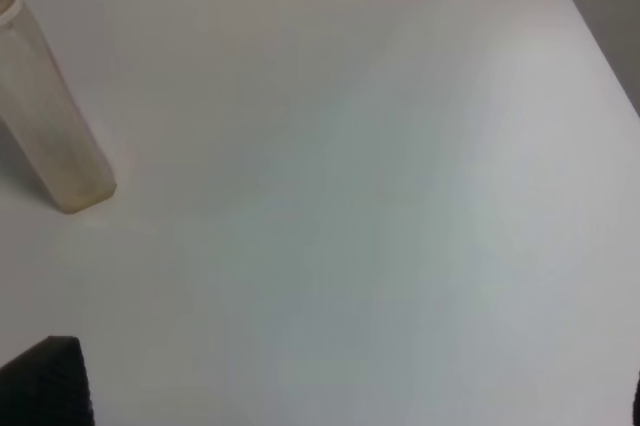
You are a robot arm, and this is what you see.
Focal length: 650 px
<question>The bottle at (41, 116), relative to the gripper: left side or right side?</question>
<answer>left</answer>
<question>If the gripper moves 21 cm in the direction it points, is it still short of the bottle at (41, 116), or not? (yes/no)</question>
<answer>yes</answer>
